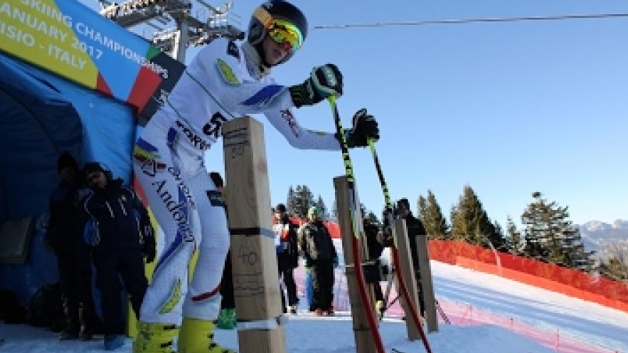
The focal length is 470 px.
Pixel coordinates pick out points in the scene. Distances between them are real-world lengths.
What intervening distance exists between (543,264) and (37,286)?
2388 centimetres

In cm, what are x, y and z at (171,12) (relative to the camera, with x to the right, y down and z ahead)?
(-729, -839, 2345)

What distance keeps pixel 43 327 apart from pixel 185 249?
196 inches

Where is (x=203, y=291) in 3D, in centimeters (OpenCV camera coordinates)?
(-68, 70, 281)

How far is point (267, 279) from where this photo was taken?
1775 millimetres

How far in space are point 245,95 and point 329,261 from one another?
6.70 m

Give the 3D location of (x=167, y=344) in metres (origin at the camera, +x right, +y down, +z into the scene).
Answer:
(-0.82, 0.93, 2.56)

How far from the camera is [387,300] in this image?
8939 millimetres

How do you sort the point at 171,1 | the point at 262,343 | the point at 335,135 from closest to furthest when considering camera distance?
the point at 262,343 < the point at 335,135 < the point at 171,1

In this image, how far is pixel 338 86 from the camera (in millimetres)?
2552

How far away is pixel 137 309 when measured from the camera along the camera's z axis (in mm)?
5289

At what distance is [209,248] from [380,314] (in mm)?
5826

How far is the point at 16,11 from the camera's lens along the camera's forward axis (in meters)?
5.08

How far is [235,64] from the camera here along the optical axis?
2750 mm

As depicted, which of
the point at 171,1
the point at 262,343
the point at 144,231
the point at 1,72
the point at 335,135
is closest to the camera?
the point at 262,343

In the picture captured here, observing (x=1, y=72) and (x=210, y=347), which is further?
(x=1, y=72)

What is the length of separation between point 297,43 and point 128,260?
3.46m

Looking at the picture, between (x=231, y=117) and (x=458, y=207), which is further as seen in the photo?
(x=458, y=207)

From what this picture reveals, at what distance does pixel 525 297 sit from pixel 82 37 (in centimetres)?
1812

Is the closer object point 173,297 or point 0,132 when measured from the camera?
point 173,297

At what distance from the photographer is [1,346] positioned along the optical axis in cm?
485

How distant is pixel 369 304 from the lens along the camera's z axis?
92.5 inches

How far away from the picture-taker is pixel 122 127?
6238 mm
